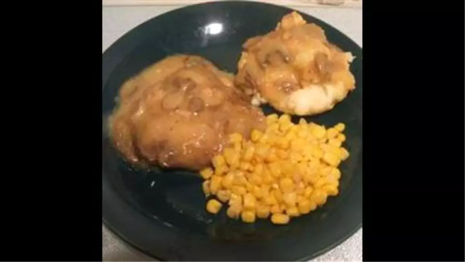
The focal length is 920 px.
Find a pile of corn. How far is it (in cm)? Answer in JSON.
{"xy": [276, 171], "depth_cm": 84.8}
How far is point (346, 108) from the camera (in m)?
0.920
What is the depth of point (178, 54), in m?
0.949
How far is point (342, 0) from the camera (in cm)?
108.3
